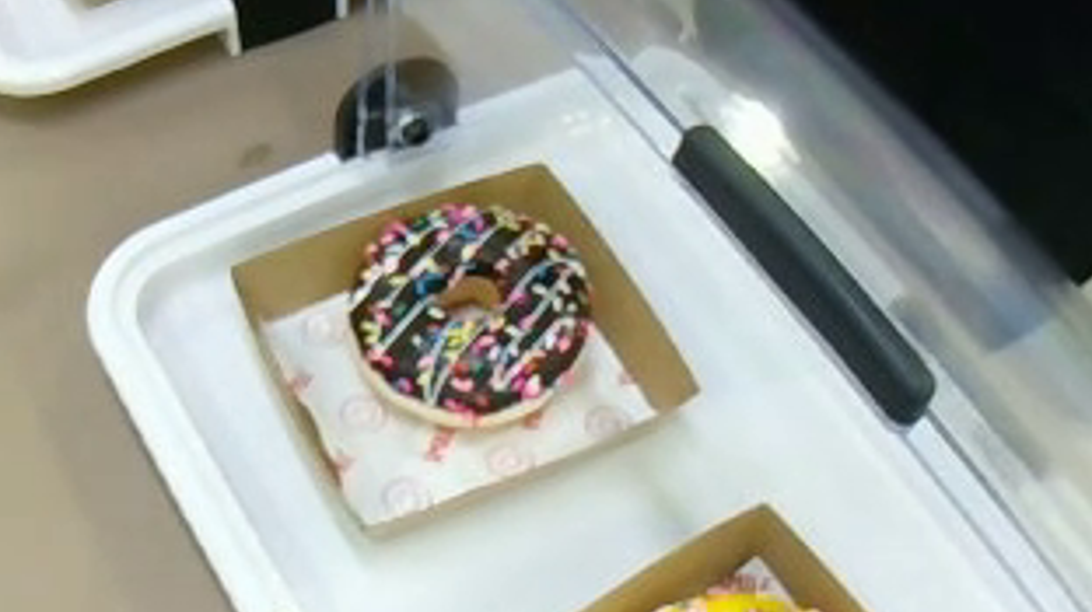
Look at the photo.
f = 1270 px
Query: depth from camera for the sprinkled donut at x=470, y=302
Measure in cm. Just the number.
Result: 48.0
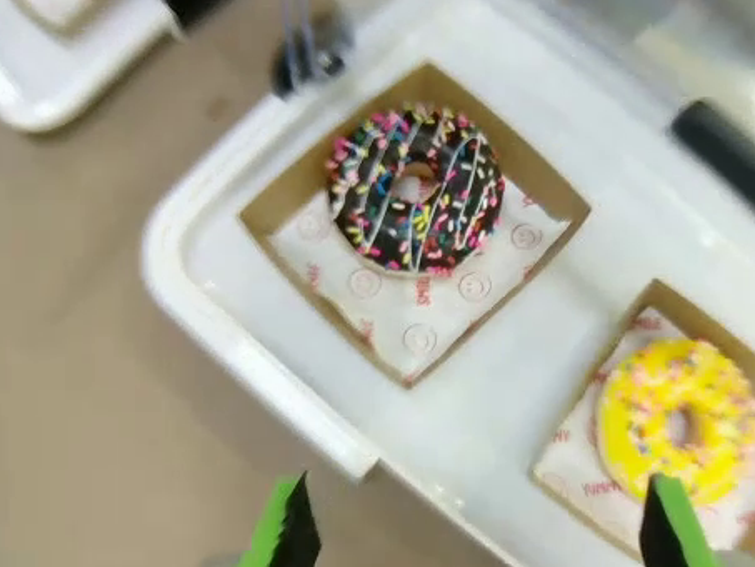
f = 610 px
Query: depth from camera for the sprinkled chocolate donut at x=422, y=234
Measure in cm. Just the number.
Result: 29.7
